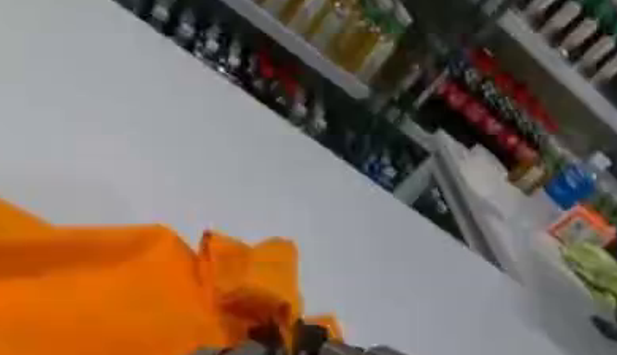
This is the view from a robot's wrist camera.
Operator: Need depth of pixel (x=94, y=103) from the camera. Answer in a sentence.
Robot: From the lens, pixel (x=94, y=103) is about 0.41 m away.
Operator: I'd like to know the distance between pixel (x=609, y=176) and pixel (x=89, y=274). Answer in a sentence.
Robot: From pixel (x=609, y=176) to pixel (x=89, y=274) it is 1.93 m.
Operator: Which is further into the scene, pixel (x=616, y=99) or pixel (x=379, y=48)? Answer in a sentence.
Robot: Ranking pixel (x=616, y=99) and pixel (x=379, y=48) by depth, the farther comes out as pixel (x=616, y=99).
